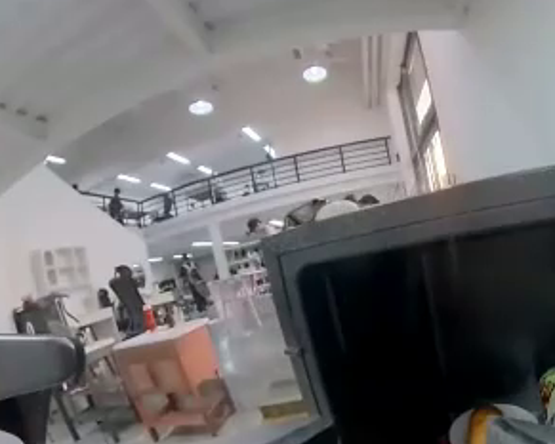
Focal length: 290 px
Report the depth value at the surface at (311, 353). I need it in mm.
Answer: It's 265 mm away.
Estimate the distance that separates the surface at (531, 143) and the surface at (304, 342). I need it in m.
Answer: Close to 1.870 m.
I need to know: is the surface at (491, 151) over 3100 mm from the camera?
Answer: No
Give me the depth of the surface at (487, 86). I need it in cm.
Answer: Depth: 176.5 cm.
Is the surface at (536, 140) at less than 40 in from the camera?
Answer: No
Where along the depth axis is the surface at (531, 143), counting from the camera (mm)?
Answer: The depth is 1289 mm.
